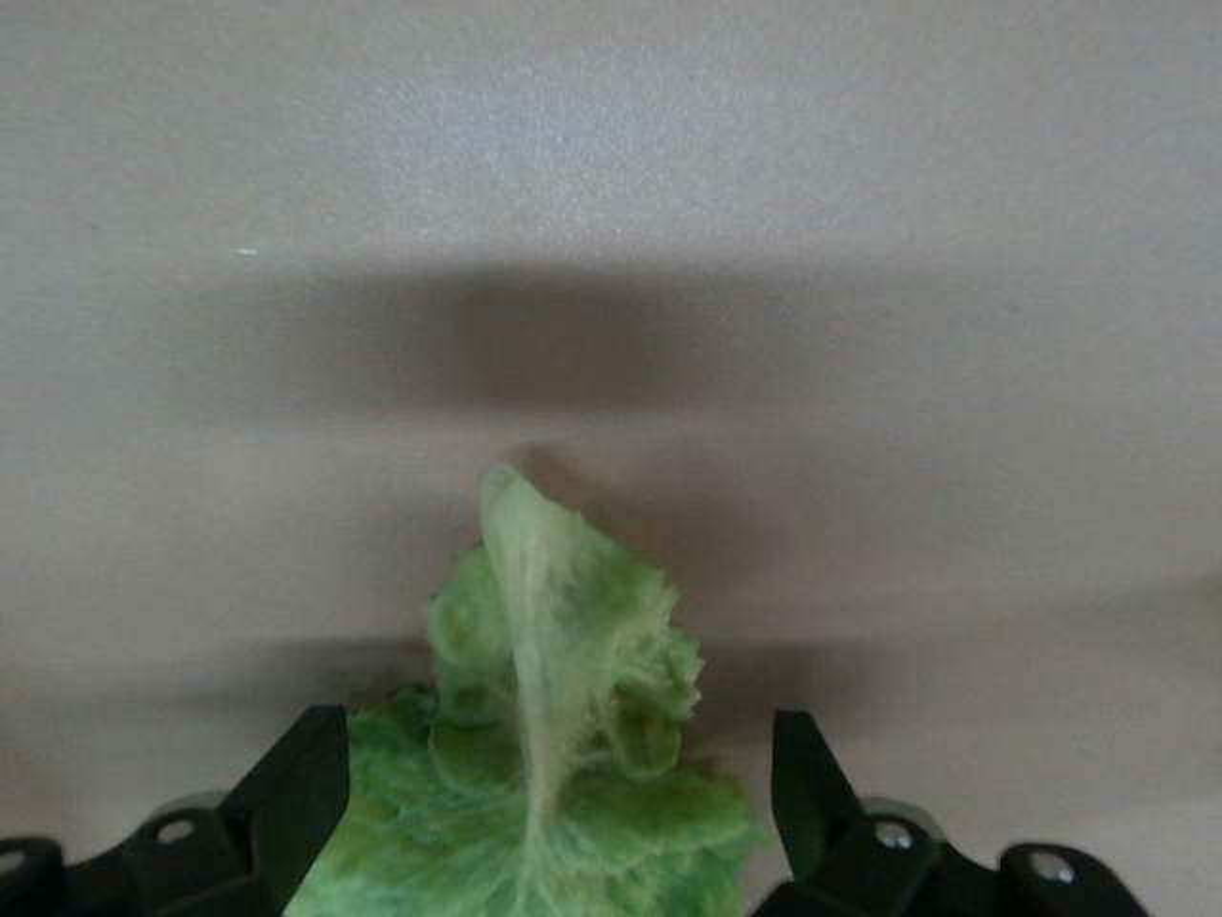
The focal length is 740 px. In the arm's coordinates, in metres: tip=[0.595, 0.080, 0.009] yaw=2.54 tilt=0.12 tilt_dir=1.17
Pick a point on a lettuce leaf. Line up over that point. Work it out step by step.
Lettuce leaf: pixel (520, 791)
Where the gripper would land: (566, 730)
Gap right in the image: about -0.010 m
Gap up in the image: about -0.013 m
Image right, in the arm's axes = (cos(yaw), sin(yaw)) = (cos(2.54), sin(2.54)) = (-0.824, 0.566)
Image up, in the arm's axes = (-sin(yaw), cos(yaw)) = (-0.566, -0.824)
Move = gap right * image right + gap up * image up = -0.010 * (-0.824, 0.566) + (-0.013) * (-0.566, -0.824) = (0.016, 0.005) m
New position = tip + move = (0.595, 0.080) + (0.016, 0.005) = (0.611, 0.085) m
Distance to move = sqrt(0.016^2 + 0.005^2) = 0.017 m
Lined up already (within 0.02 m)? 0.017 < 0.02, so yes
